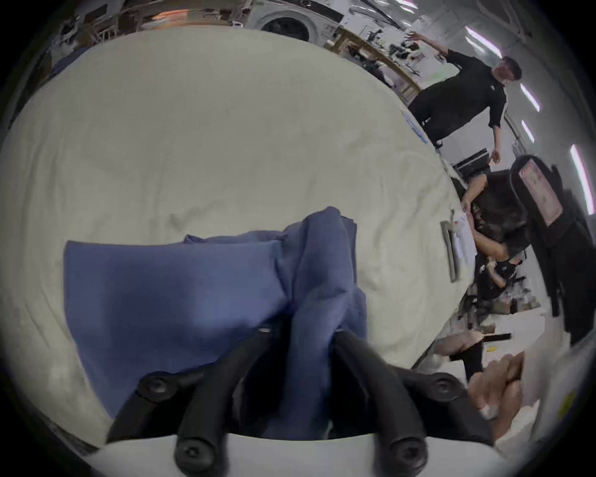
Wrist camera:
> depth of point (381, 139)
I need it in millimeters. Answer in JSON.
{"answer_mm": 320}
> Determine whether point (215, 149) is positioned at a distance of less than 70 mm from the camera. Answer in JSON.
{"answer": false}
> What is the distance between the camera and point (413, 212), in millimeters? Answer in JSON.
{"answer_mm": 290}
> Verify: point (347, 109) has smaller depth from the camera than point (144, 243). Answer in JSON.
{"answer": false}
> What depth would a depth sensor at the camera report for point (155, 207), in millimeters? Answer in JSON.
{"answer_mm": 110}
